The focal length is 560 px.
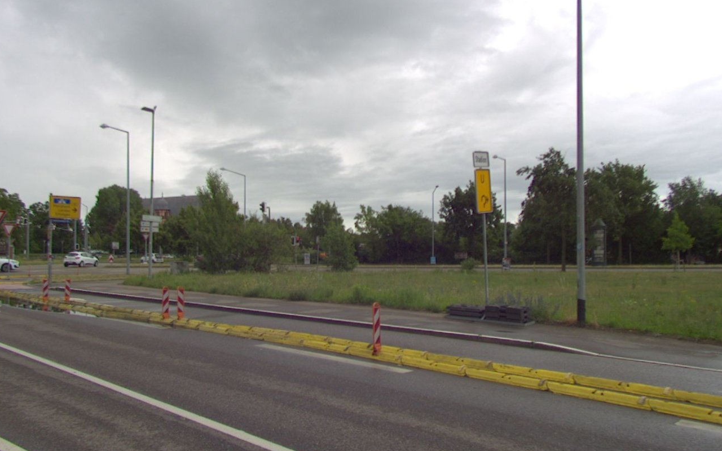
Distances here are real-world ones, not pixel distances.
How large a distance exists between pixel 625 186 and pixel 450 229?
21.9 meters

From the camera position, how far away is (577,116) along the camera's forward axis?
1123 cm

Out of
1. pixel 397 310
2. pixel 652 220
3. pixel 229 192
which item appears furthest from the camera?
pixel 652 220

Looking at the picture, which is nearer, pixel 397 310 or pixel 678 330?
pixel 678 330

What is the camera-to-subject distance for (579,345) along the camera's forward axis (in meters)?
9.20

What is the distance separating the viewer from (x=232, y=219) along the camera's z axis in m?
33.1

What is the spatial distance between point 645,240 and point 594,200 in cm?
3733

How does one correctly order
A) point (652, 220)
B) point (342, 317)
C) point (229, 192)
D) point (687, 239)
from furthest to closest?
point (652, 220), point (687, 239), point (229, 192), point (342, 317)

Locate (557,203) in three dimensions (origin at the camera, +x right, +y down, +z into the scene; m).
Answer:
(16.55, -1.76, 48.89)

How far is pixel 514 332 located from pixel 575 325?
54.0 inches

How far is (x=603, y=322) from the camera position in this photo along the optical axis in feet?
37.1

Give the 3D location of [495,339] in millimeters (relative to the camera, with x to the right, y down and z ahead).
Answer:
(2305, 1920, 9826)

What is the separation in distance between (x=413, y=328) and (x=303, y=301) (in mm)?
5982

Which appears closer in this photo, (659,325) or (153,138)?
(659,325)

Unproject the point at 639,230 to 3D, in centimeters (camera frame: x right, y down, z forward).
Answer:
(3645, 69, 7617)

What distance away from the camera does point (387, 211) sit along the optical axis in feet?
242

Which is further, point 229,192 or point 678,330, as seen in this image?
point 229,192

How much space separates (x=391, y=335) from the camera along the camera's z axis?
10.8 m

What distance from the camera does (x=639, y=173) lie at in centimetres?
7584

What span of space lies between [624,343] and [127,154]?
3508 cm

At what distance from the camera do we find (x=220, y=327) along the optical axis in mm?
10566

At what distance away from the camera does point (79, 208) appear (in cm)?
2830

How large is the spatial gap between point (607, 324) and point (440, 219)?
64.6 m
